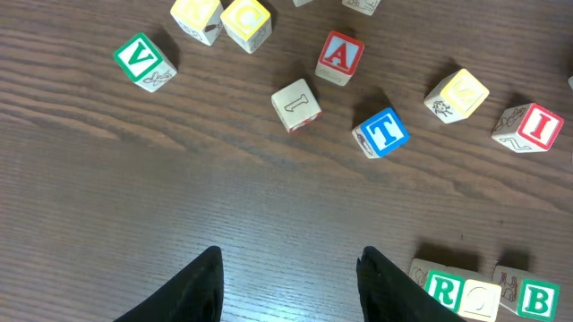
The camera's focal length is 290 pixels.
[request] If the arm must approach the block located at column 144, row 63 from the side without crossing over the wooden cube located at column 295, row 104 in the image, should it come from the left or right?
[reply] Left
[request] Were the wrist camera rolled upside down about its lens axis, would the block located at column 144, row 63 show up to the right or left of the wooden cube located at column 295, row 104?
[reply] Right
